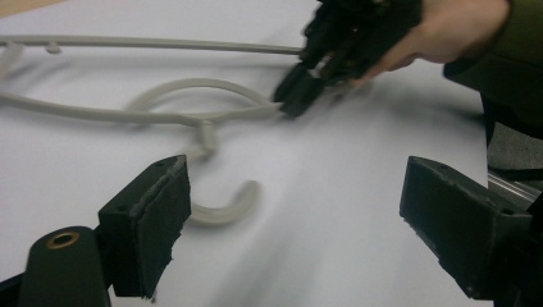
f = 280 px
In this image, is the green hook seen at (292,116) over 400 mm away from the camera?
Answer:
No green hook in view.
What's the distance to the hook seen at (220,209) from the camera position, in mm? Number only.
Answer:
194
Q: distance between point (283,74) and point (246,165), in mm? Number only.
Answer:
140
